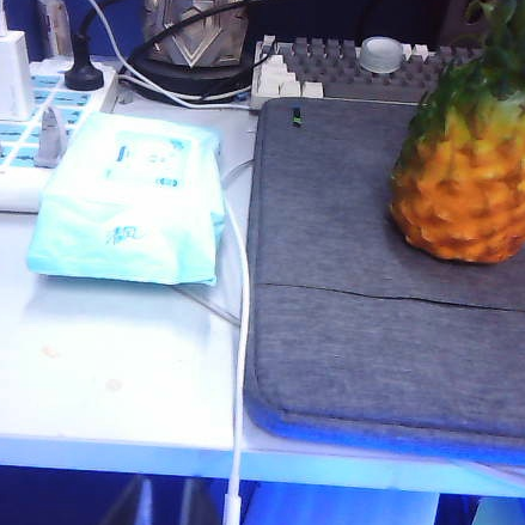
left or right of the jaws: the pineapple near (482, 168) right
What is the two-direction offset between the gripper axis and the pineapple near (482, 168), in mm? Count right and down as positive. (161, 26)
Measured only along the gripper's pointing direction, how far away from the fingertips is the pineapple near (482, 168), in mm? 246
